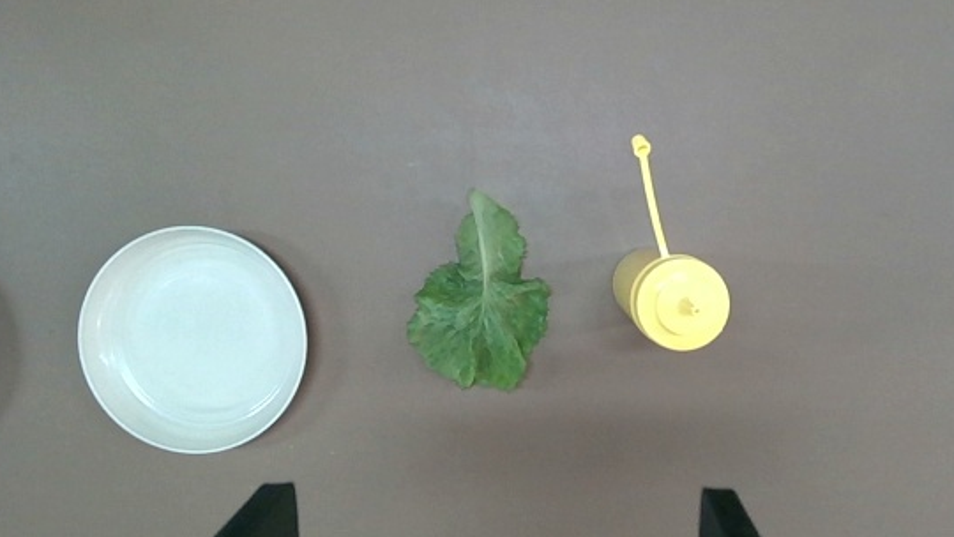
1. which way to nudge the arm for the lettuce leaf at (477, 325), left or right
left
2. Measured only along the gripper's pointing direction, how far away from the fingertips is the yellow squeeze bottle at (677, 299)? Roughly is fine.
about 28 centimetres
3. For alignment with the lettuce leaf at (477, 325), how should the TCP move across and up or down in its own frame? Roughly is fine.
left 5 centimetres / down 5 centimetres
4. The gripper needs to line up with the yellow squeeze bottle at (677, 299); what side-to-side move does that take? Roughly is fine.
right 9 centimetres
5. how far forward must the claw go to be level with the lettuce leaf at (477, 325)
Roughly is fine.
about 43 centimetres
